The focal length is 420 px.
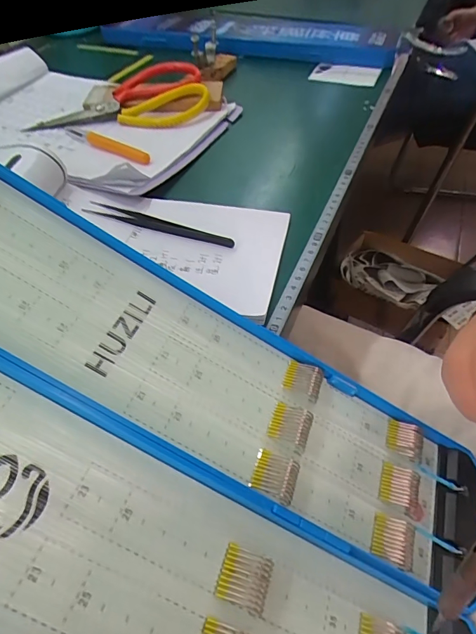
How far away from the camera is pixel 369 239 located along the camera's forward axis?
1025 millimetres

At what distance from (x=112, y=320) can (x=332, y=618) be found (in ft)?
0.56

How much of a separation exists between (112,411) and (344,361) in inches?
8.43

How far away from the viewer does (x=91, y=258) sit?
226 mm

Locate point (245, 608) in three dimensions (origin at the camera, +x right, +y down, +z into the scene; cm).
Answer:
(0.3, 11.9, 17.0)

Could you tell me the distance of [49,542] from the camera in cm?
15.4

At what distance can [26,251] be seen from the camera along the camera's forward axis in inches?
8.35

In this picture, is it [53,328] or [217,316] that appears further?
[217,316]

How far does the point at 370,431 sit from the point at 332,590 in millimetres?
87

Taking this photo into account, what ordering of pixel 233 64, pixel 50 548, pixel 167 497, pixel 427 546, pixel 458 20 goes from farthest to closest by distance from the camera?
1. pixel 458 20
2. pixel 233 64
3. pixel 427 546
4. pixel 167 497
5. pixel 50 548

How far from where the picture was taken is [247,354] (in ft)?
0.78

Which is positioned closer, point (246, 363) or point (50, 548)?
point (50, 548)

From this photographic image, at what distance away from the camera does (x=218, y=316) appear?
242mm

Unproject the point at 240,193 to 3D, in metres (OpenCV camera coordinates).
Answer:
(0.002, -0.116, 0.390)

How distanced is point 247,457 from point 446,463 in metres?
0.13

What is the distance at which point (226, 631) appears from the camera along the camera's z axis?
0.16 meters

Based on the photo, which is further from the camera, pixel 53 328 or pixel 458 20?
pixel 458 20

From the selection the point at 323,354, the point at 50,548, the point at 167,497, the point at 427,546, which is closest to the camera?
the point at 50,548

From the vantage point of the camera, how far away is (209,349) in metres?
0.23

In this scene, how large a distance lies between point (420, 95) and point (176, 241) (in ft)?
2.25

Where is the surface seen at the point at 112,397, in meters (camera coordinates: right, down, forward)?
(-0.059, 0.037, 0.193)

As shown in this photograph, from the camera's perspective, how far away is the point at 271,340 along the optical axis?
0.25 m

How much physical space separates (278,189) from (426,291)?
2.218ft
